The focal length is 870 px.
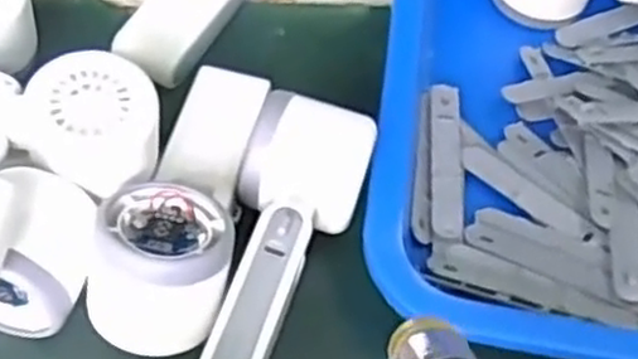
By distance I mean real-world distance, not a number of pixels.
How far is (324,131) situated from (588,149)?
0.498ft

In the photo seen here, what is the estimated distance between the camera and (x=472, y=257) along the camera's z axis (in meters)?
0.42

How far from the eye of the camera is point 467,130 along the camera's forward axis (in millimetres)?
470

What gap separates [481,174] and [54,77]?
21.9 centimetres

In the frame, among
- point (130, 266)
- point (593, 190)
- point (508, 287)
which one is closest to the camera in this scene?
point (130, 266)

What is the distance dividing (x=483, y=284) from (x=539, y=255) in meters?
0.04

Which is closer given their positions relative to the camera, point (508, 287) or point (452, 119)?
point (508, 287)

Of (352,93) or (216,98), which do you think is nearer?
(216,98)

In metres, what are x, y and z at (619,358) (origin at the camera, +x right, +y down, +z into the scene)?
(0.125, 0.074, 0.378)

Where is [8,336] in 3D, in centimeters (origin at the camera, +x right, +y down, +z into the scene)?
(-13.5, 6.8, 37.0)

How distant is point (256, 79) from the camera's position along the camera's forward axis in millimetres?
461

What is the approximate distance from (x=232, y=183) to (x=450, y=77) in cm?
16.2

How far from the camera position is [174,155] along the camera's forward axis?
41.5 cm

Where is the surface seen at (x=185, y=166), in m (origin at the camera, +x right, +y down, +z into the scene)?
(-0.064, -0.006, 0.412)

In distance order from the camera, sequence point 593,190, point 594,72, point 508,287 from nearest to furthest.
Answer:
point 508,287
point 593,190
point 594,72

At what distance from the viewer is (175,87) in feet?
1.54

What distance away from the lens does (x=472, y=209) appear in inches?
17.51

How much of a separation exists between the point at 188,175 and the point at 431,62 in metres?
0.18

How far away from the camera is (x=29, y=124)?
0.36 metres

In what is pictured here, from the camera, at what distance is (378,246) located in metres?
0.39

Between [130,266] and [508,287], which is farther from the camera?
[508,287]

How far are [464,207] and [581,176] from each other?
0.07 metres

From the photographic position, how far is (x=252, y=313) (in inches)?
13.87
